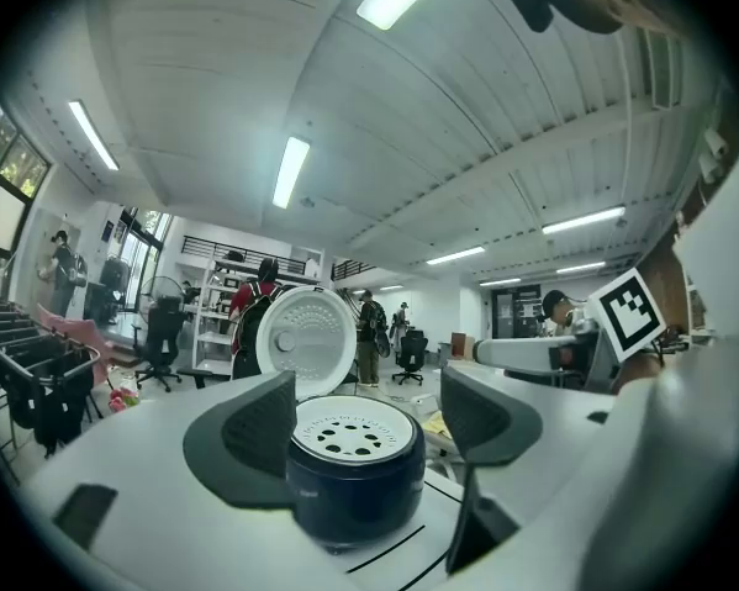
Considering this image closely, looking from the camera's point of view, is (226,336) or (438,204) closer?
(438,204)

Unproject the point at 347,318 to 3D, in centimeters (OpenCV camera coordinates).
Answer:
(-6.1, 6.5, 50.8)

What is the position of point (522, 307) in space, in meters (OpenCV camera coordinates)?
(4.291, 0.405, 4.356)

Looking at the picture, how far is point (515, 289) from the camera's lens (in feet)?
14.838

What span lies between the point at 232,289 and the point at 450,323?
4922mm

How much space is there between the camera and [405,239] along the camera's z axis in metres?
3.644

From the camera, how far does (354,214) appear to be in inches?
113.56

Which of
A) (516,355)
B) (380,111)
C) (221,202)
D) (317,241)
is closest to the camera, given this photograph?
(516,355)

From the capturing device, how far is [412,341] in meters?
3.486

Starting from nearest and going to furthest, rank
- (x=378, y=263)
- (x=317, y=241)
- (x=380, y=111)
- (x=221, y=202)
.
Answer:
(x=380, y=111)
(x=221, y=202)
(x=317, y=241)
(x=378, y=263)

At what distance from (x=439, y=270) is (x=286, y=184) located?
430.0 centimetres

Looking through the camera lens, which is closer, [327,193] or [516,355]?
[516,355]

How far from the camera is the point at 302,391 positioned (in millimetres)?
386

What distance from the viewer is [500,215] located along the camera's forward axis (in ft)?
7.935

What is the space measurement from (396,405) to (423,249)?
3.191 meters

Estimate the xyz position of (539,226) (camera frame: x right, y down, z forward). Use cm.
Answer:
(301.7, -118.1, 245.5)

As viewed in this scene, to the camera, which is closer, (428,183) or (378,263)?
(428,183)

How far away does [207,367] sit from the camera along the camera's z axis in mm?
2283

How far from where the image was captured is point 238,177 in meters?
1.903

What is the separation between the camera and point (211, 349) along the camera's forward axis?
100.80 inches

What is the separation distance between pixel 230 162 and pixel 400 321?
15.545 ft

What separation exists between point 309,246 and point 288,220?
723mm

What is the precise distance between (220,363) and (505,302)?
6.755 meters
